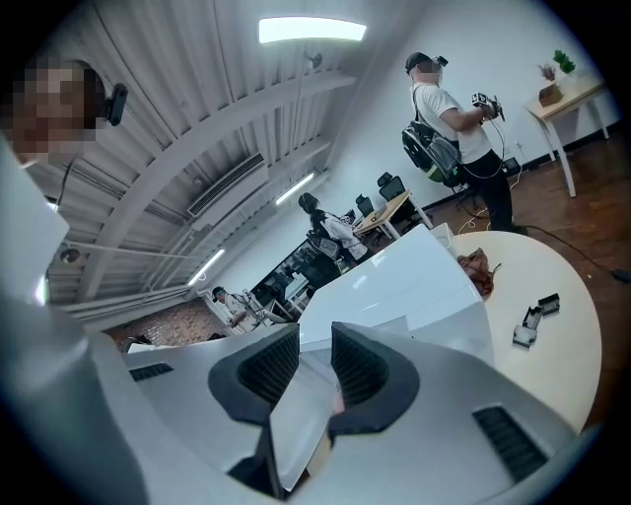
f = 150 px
I'd like the distance from the camera to the microwave located at 393,277. Report lengths in cm.
Answer:
27
Which is nearer to the camera, would you say: pixel 284,304 or pixel 391,315?
Answer:
pixel 391,315
How far off is pixel 368,359 from whoever took this picture in cm?
Answer:
6
Depth of pixel 188,232 from the viewer in cm?
Answer:
212
Estimate the distance between the camera and pixel 301,147. Report lengths in cm.
Answer:
305
Of pixel 286,221 and pixel 289,161, which has the smaller depth?
Answer:
pixel 289,161
If I drew a straight line from the microwave located at 393,277 to pixel 286,221, how long would it be in cm?
Answer:
404
If you measured straight from pixel 284,304 to pixel 368,359 with a ruler, what would you get in cm?
Answer:
397
